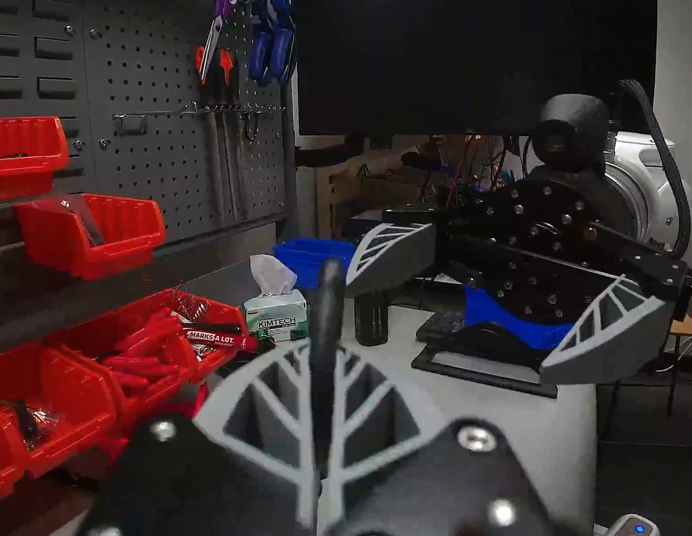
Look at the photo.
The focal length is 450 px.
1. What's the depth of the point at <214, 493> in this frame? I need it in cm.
6.4 cm
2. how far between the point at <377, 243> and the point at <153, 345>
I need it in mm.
402 mm
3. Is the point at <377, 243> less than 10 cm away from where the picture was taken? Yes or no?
no
